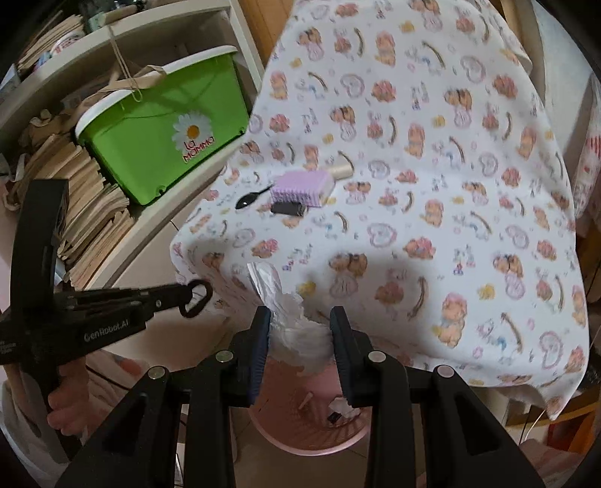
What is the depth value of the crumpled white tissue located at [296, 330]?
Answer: About 4.4 inches.
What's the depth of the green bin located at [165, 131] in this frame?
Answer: About 15.6 inches.
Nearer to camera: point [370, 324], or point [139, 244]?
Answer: Point [370, 324].
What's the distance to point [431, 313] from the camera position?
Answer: About 6.3 inches.
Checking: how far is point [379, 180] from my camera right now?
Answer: About 11.7 inches.
